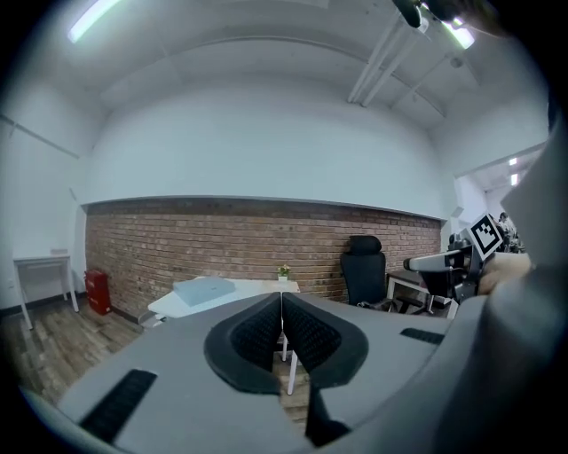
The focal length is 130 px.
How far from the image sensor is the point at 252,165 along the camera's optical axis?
3.311 ft

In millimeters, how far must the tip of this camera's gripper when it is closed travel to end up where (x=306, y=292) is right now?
1163

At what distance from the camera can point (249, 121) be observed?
40.69 inches

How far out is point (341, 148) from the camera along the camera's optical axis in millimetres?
1109

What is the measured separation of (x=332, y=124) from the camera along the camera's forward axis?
1123mm

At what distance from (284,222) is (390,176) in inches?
49.54

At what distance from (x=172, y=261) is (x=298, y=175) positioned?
4.444 feet

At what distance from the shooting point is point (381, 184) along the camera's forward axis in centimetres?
112.7

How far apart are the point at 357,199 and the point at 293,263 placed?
805 mm

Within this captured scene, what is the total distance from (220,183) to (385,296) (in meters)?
1.760

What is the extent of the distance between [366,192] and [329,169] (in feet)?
1.366

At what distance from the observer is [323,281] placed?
1.143 metres

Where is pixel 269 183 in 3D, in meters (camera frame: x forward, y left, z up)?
(1.014, 0.086, 0.347)

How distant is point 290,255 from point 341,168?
90.8cm

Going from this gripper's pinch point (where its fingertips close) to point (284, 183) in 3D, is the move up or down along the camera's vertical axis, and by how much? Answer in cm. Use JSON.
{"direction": "up", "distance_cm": 40.5}

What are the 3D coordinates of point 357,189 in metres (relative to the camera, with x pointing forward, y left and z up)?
(1.090, -0.693, 0.346)

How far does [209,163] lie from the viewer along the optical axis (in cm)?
97.5

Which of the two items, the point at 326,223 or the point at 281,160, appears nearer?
the point at 281,160

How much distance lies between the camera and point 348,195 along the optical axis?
107.5 centimetres

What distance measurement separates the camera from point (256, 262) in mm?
1099

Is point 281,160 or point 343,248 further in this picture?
point 343,248

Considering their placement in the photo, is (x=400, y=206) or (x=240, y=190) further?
(x=400, y=206)

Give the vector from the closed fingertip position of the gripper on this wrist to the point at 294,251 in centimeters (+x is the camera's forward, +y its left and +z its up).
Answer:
(102.7, -11.1, -15.3)

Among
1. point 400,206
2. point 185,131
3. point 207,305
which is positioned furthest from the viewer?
point 400,206

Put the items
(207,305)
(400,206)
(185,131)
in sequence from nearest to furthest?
(207,305) → (185,131) → (400,206)

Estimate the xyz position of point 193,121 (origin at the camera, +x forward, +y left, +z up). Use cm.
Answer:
(97.8, 86.5, 105.9)

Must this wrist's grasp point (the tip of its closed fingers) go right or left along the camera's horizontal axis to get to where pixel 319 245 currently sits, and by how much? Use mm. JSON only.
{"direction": "right", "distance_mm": 345}
